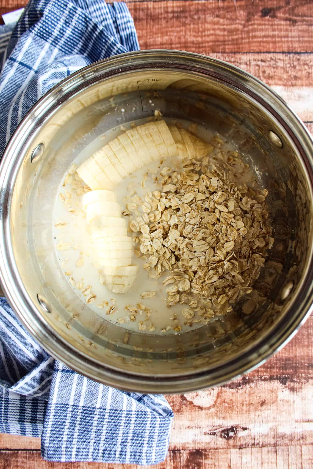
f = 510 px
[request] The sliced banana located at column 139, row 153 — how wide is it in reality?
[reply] 1.2 inches
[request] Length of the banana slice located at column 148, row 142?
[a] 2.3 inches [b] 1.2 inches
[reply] [b] 1.2 inches
